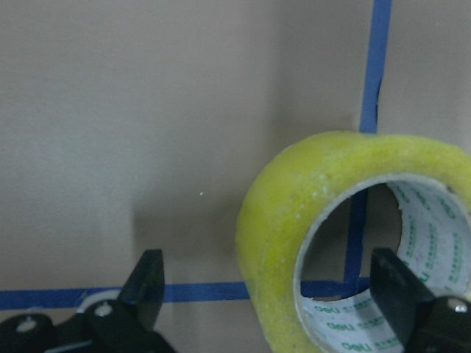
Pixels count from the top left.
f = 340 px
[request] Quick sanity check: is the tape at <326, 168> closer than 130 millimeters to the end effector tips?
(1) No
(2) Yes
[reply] (2)
